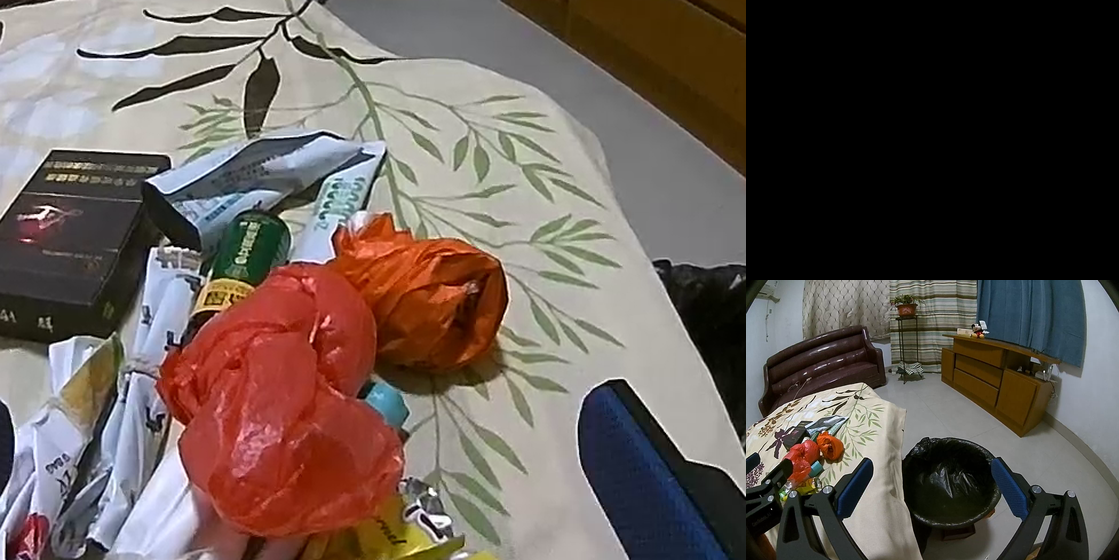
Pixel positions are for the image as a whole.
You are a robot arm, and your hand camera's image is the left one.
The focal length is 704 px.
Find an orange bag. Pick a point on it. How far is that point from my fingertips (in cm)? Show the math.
Where the fingertips would meet: at (293, 386), depth: about 13.1 cm
Orange bag: at (427, 299), depth: about 19.9 cm
Forward = object depth - fingertip depth = 19.9 - 13.1 = 6.8 cm
Right of the fingertips: about 3.9 cm
Down from the fingertips: about -0.7 cm
Total distance = sqrt(forward^2 + right^2 + down^2) = sqrt(6.8^2 + 3.9^2 + (-0.7)^2) = 7.9 cm
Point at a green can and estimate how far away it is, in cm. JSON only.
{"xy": [245, 251], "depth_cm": 23.5}
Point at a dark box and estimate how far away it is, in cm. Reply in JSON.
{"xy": [60, 251], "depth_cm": 23.4}
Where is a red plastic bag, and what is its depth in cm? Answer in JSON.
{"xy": [284, 405], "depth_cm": 14.2}
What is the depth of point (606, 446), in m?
0.10
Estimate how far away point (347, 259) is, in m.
0.21
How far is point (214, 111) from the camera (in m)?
0.35
